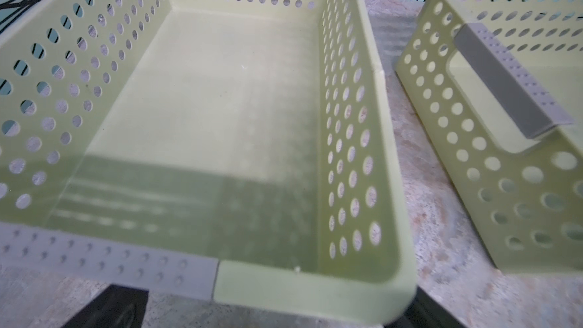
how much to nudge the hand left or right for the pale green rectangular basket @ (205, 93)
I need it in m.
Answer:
0.05 left
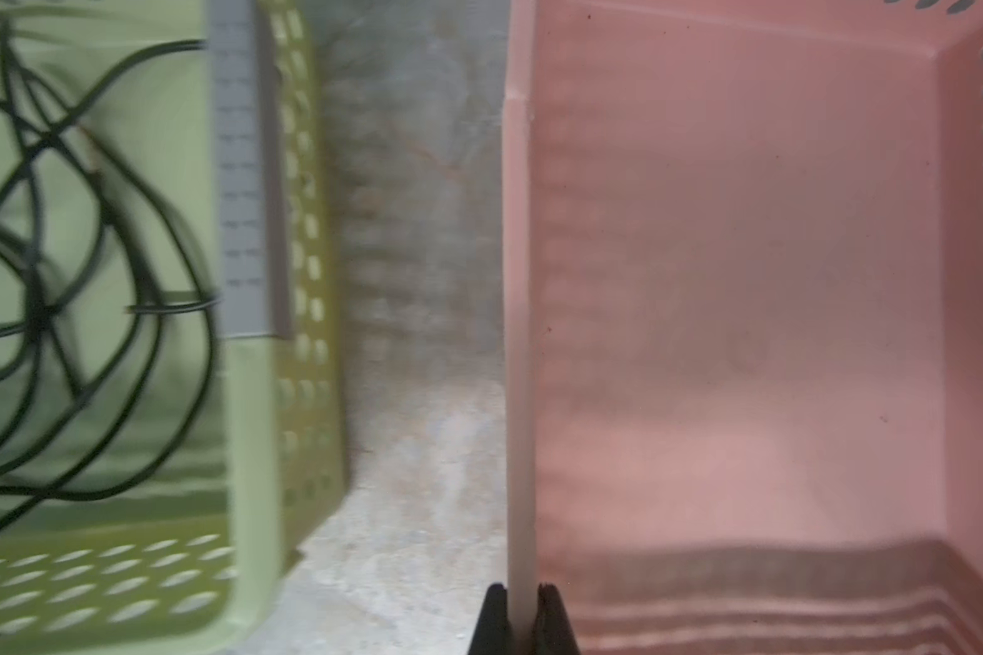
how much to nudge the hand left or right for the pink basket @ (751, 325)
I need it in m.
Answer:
0.10 right
